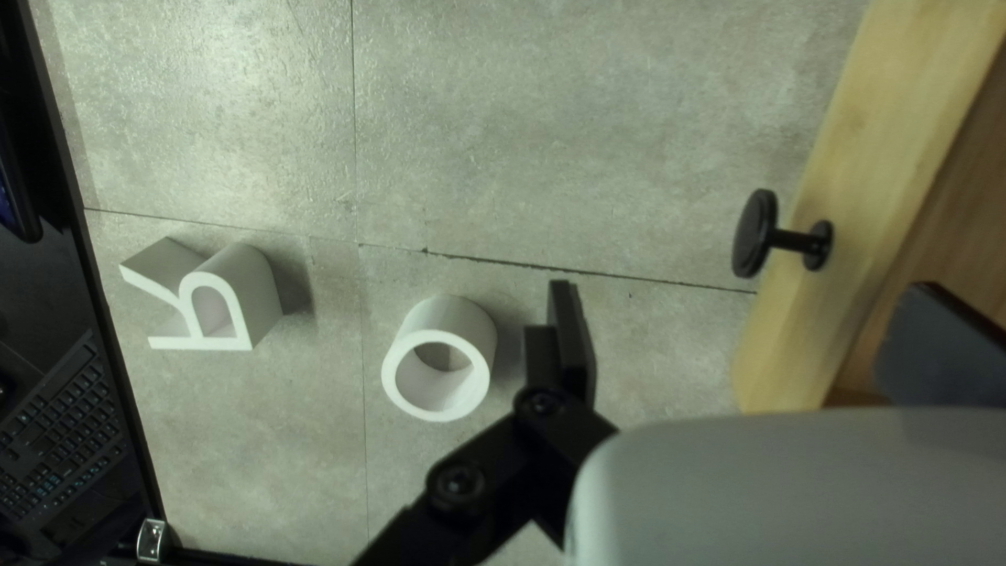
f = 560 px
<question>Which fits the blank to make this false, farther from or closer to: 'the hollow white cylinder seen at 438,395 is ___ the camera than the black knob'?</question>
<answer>closer to</answer>
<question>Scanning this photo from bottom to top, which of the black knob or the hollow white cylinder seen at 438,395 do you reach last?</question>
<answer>the black knob</answer>
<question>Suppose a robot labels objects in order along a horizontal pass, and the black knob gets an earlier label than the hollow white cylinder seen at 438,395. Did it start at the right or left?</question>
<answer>right</answer>
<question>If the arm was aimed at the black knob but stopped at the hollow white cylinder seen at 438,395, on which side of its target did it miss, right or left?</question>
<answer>left</answer>
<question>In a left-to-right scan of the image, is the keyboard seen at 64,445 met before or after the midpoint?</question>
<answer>before</answer>
